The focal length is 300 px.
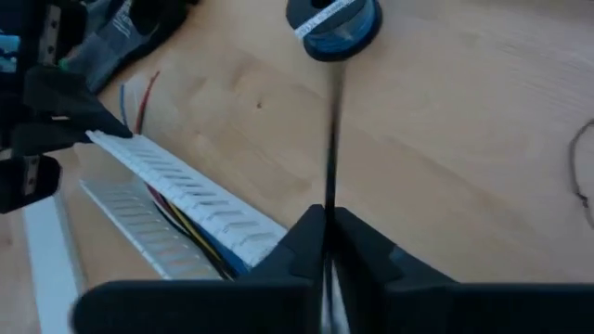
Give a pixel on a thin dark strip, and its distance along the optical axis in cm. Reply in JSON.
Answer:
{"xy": [333, 139], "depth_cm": 21.2}

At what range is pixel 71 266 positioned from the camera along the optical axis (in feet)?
0.966

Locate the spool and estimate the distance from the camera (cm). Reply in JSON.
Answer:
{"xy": [333, 23], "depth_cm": 21.2}

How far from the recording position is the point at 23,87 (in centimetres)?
23.6

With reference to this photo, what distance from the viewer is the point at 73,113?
0.246 meters

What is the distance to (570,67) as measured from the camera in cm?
16.6

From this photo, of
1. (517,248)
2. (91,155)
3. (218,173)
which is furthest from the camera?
(91,155)

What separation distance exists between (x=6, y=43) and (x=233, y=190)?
0.200 m

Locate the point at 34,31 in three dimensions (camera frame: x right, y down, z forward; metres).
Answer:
(-0.209, -0.108, 0.235)

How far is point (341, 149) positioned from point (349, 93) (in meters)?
0.045

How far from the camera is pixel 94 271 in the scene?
0.281 meters

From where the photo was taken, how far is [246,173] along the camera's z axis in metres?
0.241

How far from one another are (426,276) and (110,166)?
0.355 meters

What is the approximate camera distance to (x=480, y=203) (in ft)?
0.534

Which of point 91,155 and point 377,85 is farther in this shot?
point 91,155

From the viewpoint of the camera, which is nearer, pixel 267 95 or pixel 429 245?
pixel 429 245

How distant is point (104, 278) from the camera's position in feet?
0.893

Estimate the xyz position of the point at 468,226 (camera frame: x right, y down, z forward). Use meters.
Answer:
(0.090, 0.031, 0.162)

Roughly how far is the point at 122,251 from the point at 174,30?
26.4 cm
